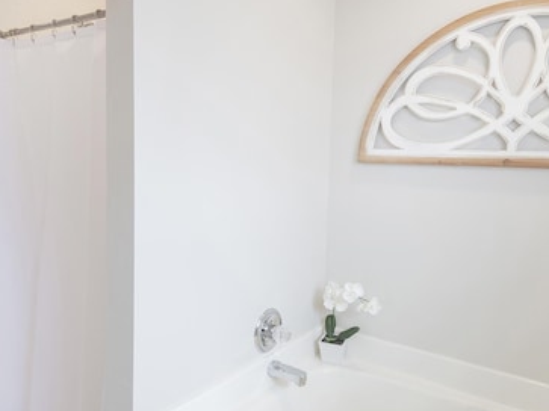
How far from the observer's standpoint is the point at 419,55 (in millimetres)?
1658

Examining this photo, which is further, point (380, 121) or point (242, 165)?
point (380, 121)

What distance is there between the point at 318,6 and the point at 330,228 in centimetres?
92

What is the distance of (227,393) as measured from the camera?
4.55 ft

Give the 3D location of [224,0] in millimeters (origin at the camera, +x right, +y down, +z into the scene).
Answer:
(-147, -607, 1339)

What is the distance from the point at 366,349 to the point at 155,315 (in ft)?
3.41

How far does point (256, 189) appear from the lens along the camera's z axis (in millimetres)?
1513

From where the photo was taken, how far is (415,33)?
1696mm

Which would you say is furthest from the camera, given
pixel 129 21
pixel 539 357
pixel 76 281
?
pixel 76 281

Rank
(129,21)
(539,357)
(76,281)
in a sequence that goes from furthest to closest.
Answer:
1. (76,281)
2. (539,357)
3. (129,21)

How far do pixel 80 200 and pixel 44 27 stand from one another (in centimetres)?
71

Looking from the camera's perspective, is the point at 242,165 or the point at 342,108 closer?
the point at 242,165

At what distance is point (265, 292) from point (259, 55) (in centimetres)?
84

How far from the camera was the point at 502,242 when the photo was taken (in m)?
1.51

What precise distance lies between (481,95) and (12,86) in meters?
1.92

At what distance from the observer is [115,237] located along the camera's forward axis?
1.14 meters

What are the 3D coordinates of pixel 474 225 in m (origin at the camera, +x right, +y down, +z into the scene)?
(0.75, 0.08, 1.57)

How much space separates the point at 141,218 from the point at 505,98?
4.16 feet

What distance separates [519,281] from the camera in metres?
1.48

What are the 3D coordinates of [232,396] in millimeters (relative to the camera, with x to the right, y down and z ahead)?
(-142, 650, 1402)

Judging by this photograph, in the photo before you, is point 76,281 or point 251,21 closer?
point 251,21

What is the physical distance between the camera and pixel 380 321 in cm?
180

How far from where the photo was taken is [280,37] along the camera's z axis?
1.59 metres
